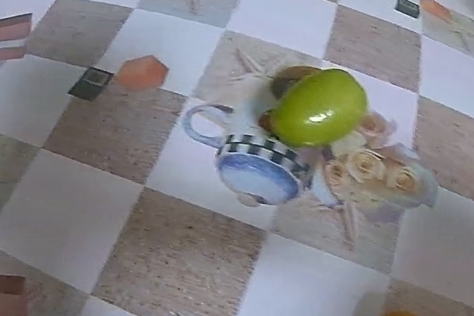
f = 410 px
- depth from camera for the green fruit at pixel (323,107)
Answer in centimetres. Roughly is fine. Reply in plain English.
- From the viewpoint of this photo, the green fruit at pixel (323,107) is 19 cm away.
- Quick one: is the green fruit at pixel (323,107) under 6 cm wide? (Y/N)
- Y
